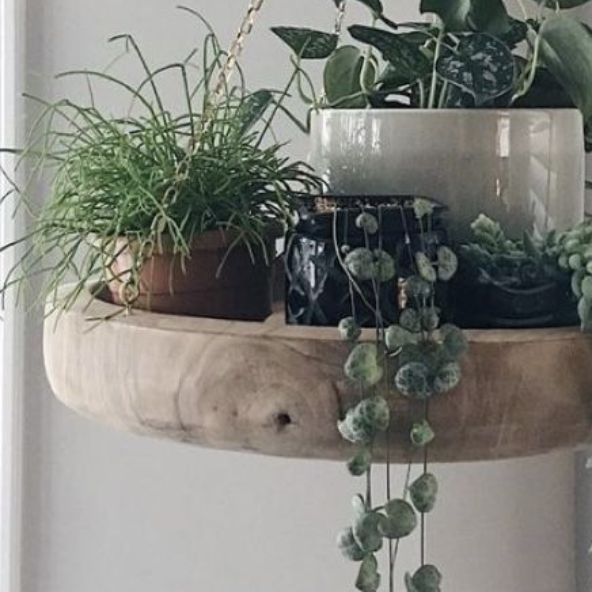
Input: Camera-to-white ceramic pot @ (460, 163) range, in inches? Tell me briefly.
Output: Somewhere near 49.5 inches.
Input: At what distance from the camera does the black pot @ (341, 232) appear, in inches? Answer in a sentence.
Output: I'd estimate 46.4 inches.
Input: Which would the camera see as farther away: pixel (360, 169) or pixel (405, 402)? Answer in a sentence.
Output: The more distant is pixel (360, 169).
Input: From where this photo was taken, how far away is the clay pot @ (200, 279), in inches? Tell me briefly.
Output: 50.4 inches from the camera.
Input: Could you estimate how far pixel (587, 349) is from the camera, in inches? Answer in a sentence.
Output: I'd say 44.7 inches.
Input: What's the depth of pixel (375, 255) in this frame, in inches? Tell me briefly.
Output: Depth: 45.4 inches.
